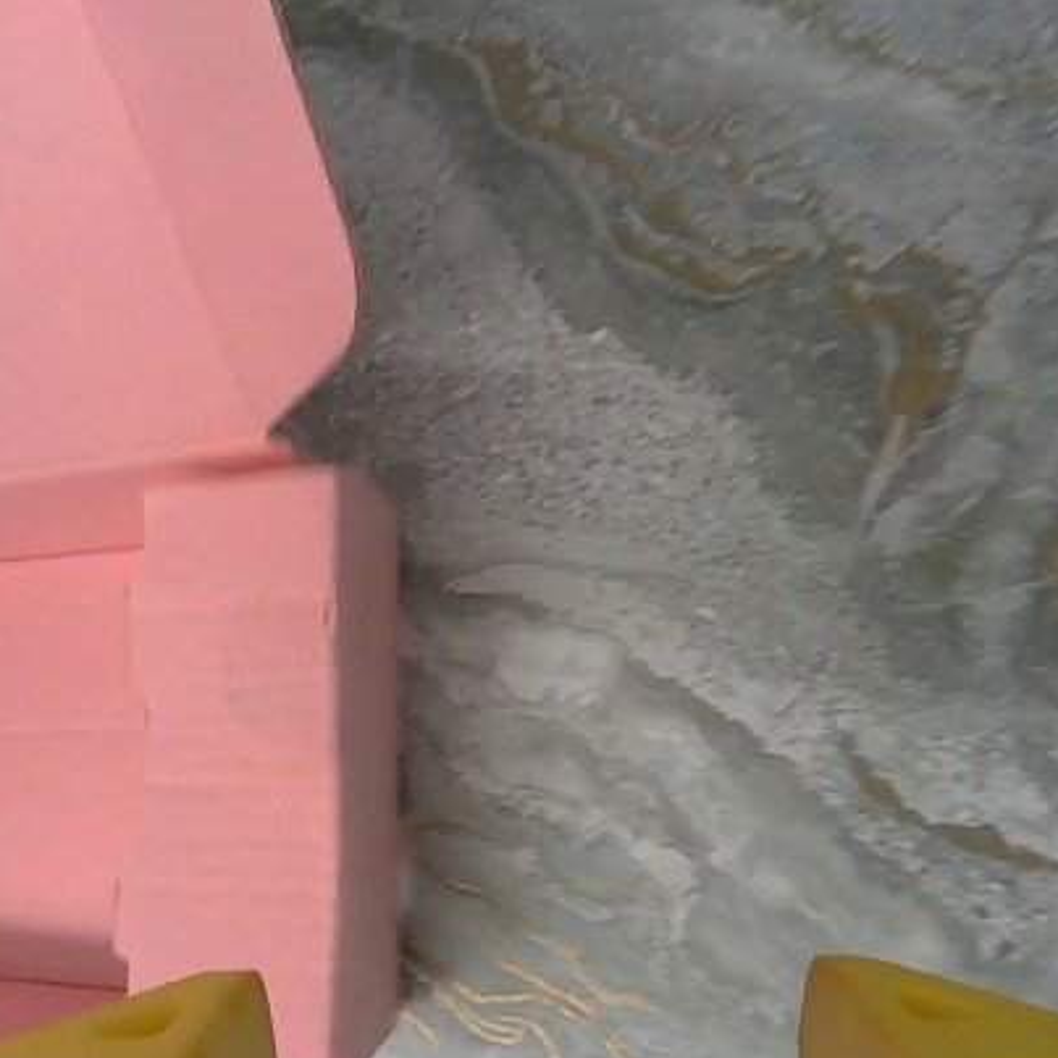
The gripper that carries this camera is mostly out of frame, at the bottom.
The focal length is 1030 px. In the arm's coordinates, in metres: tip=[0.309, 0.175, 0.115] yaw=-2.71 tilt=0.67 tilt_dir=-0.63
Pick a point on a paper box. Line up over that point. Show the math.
Paper box: at (45, 723)
Going straight down, the gripper lands at: (730, 886)
Error right in the image: about -0.157 m
Error up in the image: about 0.034 m
Image right, in the arm's axes = (cos(yaw), sin(yaw)) = (cos(-2.71), sin(-2.71)) = (-0.908, -0.418)
Image up, in the arm's axes = (-sin(yaw), cos(yaw)) = (0.418, -0.908)
Move = error right * image right + error up * image up = -0.157 * (-0.908, -0.418) + 0.034 * (0.418, -0.908) = (0.157, 0.035) m
New position = tip + move = (0.309, 0.175) + (0.157, 0.035) = (0.466, 0.210) m
Length of the move = sqrt(0.157^2 + 0.035^2) = 0.161 m
Already lined up (within 0.02 m)? 0.161 >= 0.02, so no
